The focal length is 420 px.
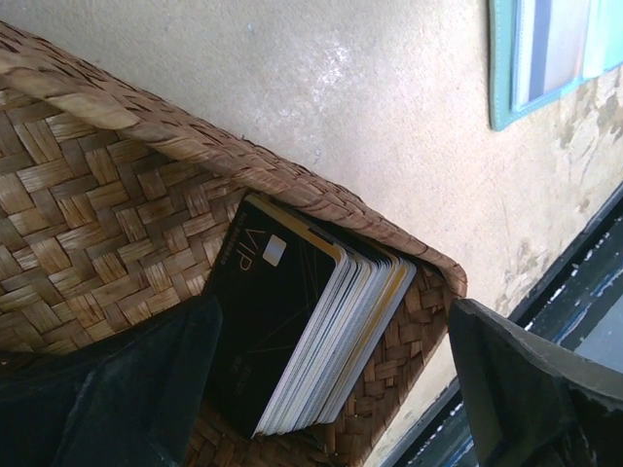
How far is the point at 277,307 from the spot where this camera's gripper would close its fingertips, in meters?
0.029

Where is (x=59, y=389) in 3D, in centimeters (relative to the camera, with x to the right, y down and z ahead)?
(-4.1, 2.6, 7.3)

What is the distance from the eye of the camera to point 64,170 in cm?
14.9

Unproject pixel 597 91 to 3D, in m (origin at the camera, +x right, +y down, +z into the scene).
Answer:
(0.195, -0.097, 0.267)

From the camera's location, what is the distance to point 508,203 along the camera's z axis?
0.891ft

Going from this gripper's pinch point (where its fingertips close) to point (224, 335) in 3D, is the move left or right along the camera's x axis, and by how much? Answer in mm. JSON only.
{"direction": "left", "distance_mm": 44}

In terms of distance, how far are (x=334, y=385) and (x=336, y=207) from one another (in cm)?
10.1

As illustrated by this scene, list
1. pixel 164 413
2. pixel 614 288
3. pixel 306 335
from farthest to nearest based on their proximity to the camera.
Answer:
pixel 614 288 > pixel 306 335 > pixel 164 413

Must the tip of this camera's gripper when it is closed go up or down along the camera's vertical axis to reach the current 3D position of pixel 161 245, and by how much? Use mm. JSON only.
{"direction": "up", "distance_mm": 20}

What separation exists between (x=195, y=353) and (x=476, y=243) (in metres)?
0.207

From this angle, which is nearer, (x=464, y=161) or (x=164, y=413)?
(x=164, y=413)

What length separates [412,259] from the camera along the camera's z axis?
173 millimetres

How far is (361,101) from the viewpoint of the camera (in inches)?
7.46

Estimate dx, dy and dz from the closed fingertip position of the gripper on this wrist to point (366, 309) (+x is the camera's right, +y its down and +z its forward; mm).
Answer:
(15, 6, 21)

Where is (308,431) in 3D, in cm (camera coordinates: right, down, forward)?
(-0.1, 9.3, 19.7)

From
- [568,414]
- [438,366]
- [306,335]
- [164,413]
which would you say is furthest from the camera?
[438,366]

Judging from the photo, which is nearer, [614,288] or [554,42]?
[554,42]

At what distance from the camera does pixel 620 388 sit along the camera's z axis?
0.214 feet

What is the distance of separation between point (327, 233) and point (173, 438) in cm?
8.3

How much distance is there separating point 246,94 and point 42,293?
0.105 meters

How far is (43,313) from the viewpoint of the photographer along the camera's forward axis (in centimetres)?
16.5

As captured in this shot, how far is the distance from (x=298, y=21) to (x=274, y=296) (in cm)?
10.7

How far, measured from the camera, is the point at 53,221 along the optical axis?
154 mm

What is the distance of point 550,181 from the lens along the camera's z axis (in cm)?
28.5

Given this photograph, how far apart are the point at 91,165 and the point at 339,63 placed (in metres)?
0.103

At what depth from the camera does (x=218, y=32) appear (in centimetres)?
15.2

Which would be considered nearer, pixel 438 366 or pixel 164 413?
pixel 164 413
